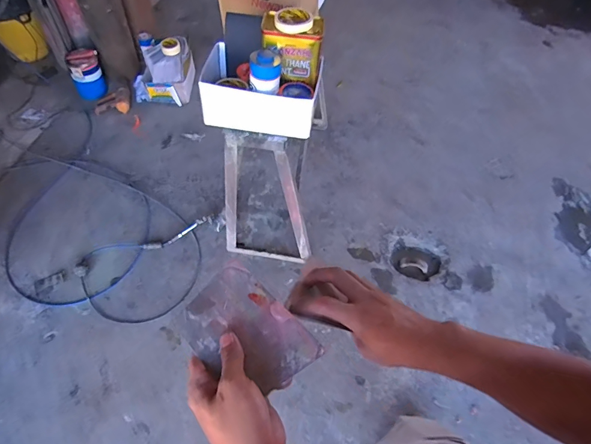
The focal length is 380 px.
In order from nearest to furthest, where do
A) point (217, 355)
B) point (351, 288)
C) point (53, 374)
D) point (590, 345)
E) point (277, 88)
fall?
point (217, 355) < point (351, 288) < point (277, 88) < point (53, 374) < point (590, 345)

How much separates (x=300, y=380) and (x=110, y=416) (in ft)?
2.289

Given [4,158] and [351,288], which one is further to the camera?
[4,158]

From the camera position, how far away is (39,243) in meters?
1.759

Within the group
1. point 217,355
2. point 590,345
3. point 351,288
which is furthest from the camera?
point 590,345

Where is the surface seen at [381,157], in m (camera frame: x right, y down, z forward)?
(0.499, -0.369, 2.278)

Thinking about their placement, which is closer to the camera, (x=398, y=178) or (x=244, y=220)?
(x=244, y=220)

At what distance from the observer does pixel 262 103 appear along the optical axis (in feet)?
3.692

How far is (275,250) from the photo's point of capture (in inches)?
70.06

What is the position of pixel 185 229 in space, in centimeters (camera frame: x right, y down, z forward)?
(-52.0, 4.0, 180.6)

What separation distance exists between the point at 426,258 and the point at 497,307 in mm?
361

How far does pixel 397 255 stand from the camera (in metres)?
1.841

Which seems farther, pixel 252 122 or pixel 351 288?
pixel 252 122

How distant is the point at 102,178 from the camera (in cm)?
201.8

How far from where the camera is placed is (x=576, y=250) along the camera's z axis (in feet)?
6.396

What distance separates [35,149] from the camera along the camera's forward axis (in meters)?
2.146

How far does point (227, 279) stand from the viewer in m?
0.420

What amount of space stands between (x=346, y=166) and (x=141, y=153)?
45.05 inches

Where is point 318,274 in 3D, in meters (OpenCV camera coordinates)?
(0.027, 0.063, 0.457)

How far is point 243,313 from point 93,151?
2.077 m

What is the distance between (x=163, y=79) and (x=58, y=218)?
101.7cm

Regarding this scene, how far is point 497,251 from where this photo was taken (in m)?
1.900

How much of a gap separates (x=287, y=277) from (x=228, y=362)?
1381 mm
